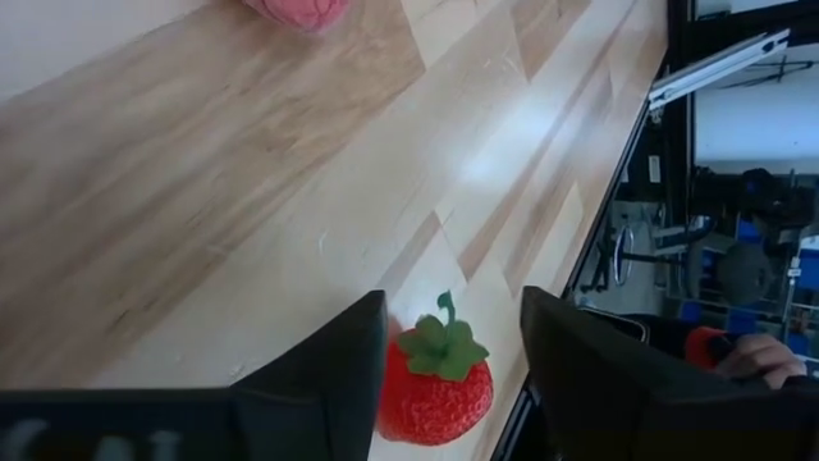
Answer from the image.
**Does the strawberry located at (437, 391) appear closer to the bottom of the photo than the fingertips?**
yes

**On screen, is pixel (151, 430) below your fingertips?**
yes

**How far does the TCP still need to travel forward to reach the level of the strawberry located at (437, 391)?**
0.5 cm

